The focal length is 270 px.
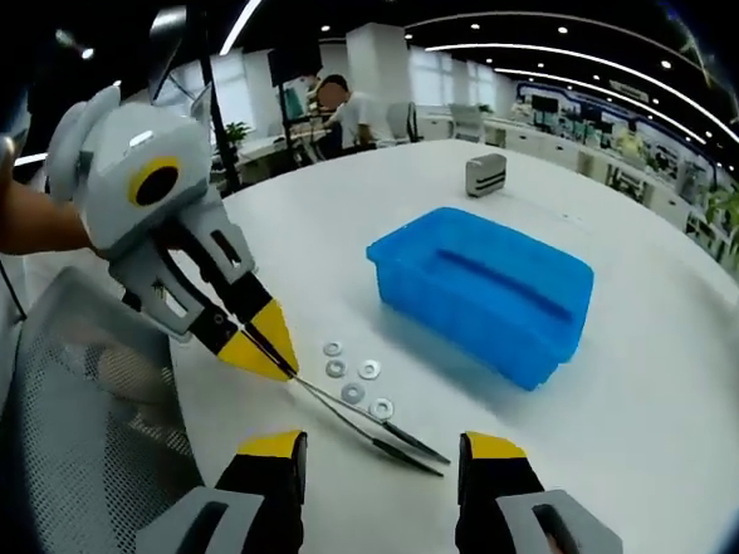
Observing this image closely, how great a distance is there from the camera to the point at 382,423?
0.477 feet

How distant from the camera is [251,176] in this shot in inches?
85.70

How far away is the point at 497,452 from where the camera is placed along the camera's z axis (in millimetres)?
72

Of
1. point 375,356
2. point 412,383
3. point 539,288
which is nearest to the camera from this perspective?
point 412,383

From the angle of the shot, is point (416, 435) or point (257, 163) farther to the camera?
point (257, 163)

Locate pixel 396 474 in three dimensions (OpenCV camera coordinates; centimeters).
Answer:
(1.5, 11.3, 12.2)

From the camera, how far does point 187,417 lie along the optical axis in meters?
0.154

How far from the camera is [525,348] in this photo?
0.446ft

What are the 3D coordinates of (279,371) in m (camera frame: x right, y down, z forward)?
(-0.054, 0.055, 0.144)

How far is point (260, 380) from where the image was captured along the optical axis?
0.601 ft

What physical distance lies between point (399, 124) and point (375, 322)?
2222 mm

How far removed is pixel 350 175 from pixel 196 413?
575 millimetres

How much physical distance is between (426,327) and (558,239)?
26.8cm

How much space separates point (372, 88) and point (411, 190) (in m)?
3.722

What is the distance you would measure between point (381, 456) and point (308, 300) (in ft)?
0.530

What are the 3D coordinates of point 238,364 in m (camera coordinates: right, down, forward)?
(-0.074, 0.047, 0.129)

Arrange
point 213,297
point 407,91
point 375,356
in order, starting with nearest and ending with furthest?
1. point 375,356
2. point 213,297
3. point 407,91

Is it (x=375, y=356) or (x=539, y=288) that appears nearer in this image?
(x=375, y=356)

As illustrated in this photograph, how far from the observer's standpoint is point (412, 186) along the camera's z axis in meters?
0.495

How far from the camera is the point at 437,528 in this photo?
91 millimetres

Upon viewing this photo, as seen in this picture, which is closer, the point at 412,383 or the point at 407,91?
the point at 412,383

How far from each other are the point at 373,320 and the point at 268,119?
4300 millimetres

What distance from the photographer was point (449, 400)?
158mm
